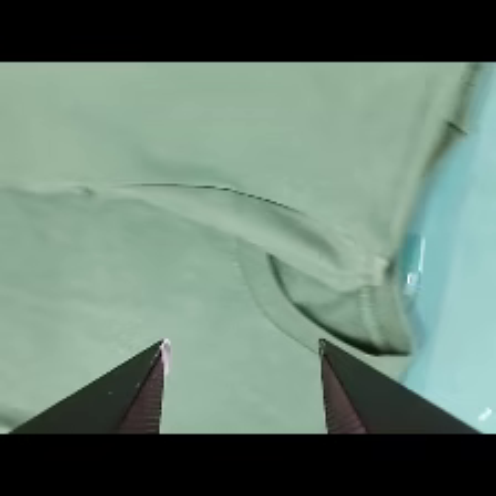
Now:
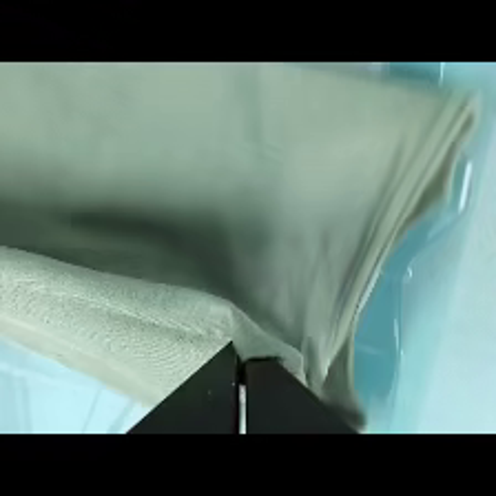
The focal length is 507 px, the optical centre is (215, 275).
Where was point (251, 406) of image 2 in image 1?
on the gripper
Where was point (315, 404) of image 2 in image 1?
on the gripper
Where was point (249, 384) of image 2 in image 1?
on the gripper
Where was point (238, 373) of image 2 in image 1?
on the gripper
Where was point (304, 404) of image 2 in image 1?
on the gripper
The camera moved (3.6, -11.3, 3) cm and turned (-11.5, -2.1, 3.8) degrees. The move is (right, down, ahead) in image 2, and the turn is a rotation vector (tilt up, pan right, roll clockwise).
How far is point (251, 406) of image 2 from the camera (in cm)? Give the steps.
Same point in image 1: it moves with the camera, so can't triangulate
Estimated depth ~ 13.5 cm
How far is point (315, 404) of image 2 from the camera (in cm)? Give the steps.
Same point in image 1: it moves with the camera, so can't triangulate
Estimated depth ~ 11.9 cm
